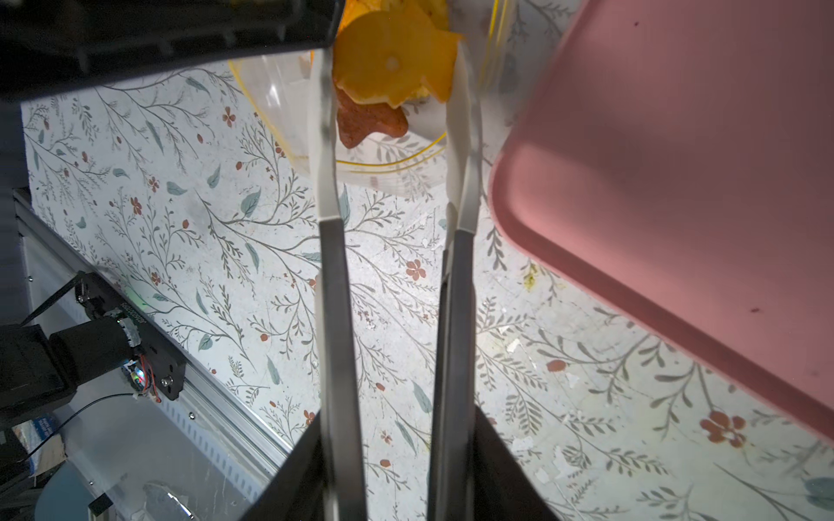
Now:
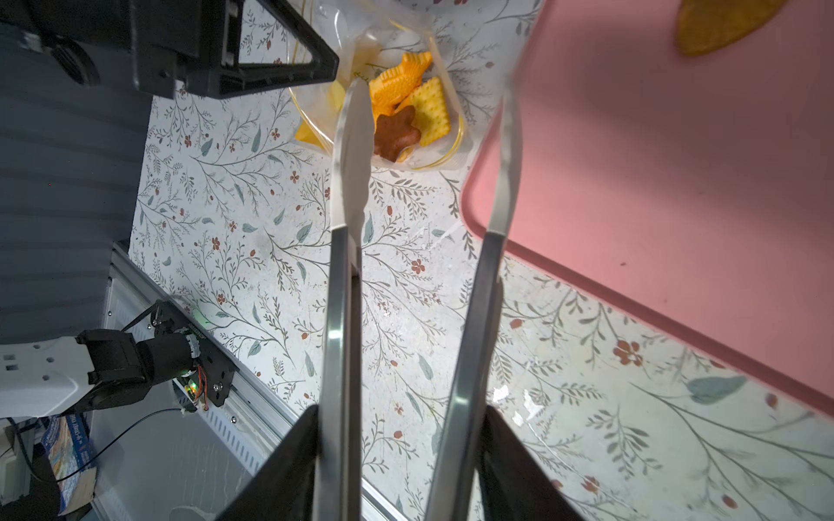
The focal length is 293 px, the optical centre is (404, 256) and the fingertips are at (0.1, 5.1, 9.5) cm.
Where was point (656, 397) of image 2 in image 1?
[752, 487]
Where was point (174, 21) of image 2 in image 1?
out of view
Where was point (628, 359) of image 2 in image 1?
[722, 436]
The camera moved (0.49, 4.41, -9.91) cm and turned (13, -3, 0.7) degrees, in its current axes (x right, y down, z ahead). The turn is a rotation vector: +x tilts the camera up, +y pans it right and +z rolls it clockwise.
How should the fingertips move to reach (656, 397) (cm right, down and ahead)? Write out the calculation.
In image 1: (752, 487)
Lens distortion: small
Corrected for the turn = (752, 487) rotated by (-13, 3, -0.7) degrees = (900, 643)
Shift in y = 643 - 397 = 246 px
Pixels from centre = 643 - 256 = 387 px
Depth = (focal length * move down - pixels from centre * move ahead) / shift = (293 * 4.41 - 387 * (-9.91)) / 246 = (1292.13 - (-3835.17)) / 246 = 5127.3 / 246 = 20.8 cm
Right of the camera: about 18.0 cm
Down from the camera: about 9.4 cm
Offset = (right, down, depth) - fingertips = (18.0, 9.4, 20.8) - (0.1, 5.1, 9.5) = (17.9, 4.3, 11.3) cm
If I closed now, would that point be between the fingertips? no
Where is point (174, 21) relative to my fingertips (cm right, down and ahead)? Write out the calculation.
In image 1: out of view, so can't triangulate
Depth by eye: about 12.3 cm
Right of the camera: about -9.7 cm
Down from the camera: about -9.3 cm
Offset = (right, down, depth) - fingertips = (-9.7, -9.3, 12.3) - (0.1, 5.1, 9.5) = (-9.8, -14.4, 2.8) cm
If I closed now, would that point be between the fingertips? no
